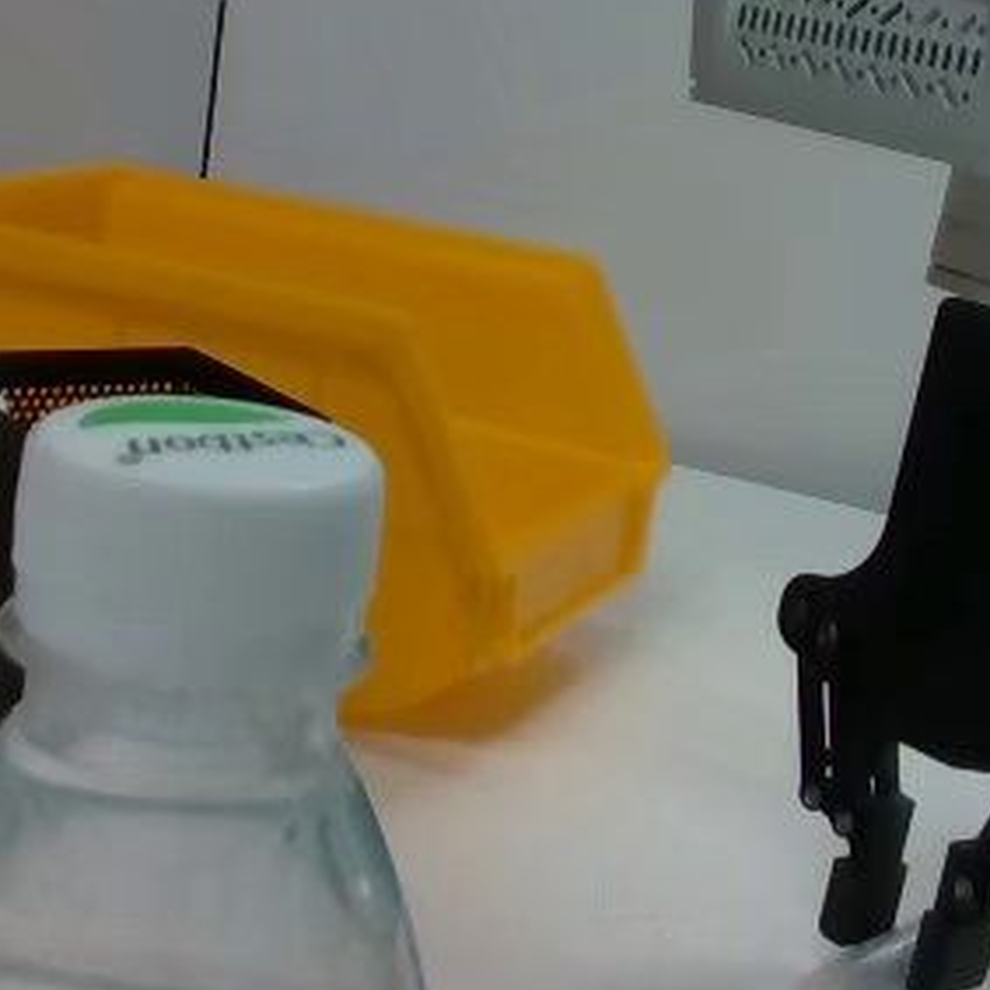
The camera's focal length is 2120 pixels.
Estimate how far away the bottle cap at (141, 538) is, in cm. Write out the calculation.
Physical size ≈ 3.1 cm
Endpoints: (14, 531), (374, 551)
Apparent size = sqrt((374 - 14)^2 + (551 - 531)^2) = 361 px
Depth = focal length * physical size / apparent size = 2120 * 3.1 / 361 = 18.2 cm
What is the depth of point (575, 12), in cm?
91.0
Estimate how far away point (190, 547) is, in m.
0.174
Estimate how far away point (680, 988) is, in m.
0.465
